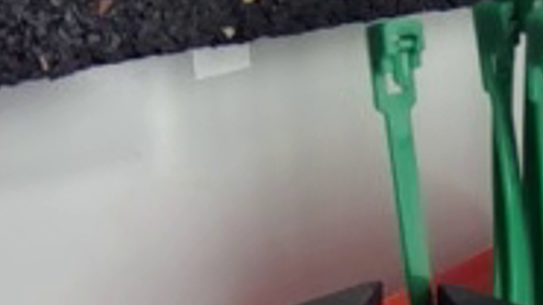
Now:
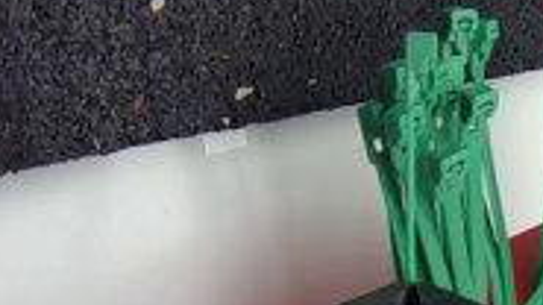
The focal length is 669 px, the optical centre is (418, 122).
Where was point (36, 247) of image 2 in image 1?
out of view
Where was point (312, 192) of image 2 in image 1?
[340, 130]
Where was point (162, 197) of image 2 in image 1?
[141, 132]
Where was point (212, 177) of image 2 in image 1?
[210, 105]
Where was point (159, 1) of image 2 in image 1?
out of view
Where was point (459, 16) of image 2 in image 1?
out of view
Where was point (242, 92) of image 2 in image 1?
out of view
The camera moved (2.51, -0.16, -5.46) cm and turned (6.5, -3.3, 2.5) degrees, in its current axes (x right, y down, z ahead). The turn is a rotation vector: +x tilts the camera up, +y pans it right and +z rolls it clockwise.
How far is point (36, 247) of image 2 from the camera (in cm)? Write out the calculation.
Match in image 1: out of view, so can't triangulate
Estimated depth ≈ 16.7 cm
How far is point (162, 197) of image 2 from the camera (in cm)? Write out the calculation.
Match in image 1: (141, 132)
Lens distortion: too large to triangulate
Estimated depth ≈ 19.3 cm
